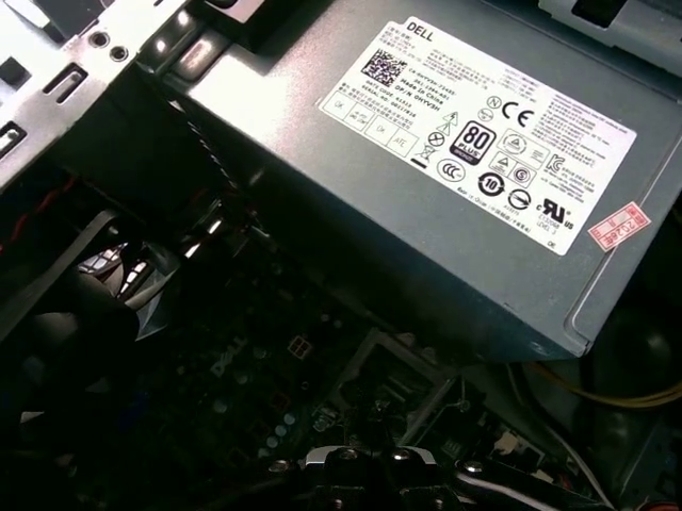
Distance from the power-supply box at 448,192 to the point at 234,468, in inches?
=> They're about 7.6 in apart.
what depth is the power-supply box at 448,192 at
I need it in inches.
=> The power-supply box at 448,192 sits about 4.4 in away.
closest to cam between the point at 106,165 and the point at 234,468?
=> The nearer one is the point at 106,165.
